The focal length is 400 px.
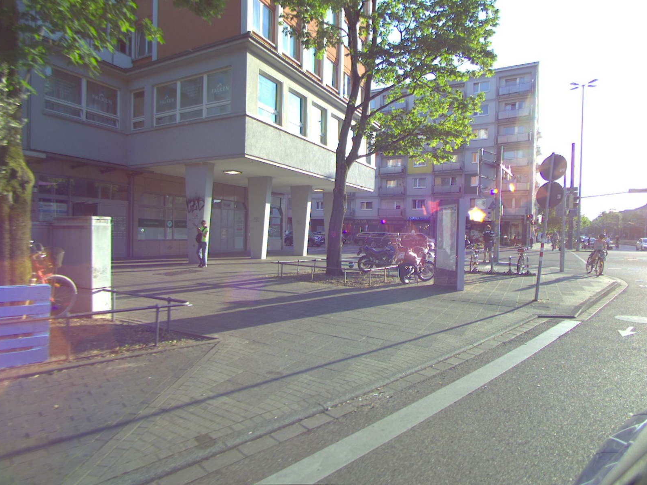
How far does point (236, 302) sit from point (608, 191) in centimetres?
4968

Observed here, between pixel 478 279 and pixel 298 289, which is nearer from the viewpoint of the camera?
pixel 298 289

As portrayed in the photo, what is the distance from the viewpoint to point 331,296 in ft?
28.7

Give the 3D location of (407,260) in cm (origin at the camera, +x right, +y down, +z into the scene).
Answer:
(233, 50, 1147)

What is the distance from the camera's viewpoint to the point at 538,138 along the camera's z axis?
2216 inches

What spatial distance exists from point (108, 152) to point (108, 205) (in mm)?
2221

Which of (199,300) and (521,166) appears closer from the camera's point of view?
(199,300)

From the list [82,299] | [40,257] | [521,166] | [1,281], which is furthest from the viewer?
[521,166]

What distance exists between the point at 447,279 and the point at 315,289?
391 centimetres

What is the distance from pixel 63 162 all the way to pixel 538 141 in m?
57.9

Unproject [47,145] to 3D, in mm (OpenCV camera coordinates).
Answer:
(-10489, -3541, 14598)

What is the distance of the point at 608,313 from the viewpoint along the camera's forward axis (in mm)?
8148

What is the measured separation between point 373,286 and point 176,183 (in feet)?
44.9

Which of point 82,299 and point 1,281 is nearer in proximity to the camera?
point 1,281

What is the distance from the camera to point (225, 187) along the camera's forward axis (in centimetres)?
2328

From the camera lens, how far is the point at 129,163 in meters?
17.5

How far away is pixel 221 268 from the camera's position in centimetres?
1420

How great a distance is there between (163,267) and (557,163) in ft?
39.8

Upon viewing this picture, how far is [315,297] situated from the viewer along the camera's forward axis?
8.69 metres

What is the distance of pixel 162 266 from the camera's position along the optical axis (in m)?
14.3

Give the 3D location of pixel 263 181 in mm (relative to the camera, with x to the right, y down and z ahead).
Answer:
(-2962, -2900, 19621)

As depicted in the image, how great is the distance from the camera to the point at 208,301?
8063 mm

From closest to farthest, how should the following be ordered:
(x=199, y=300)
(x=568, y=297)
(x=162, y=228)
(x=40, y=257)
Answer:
(x=40, y=257), (x=199, y=300), (x=568, y=297), (x=162, y=228)
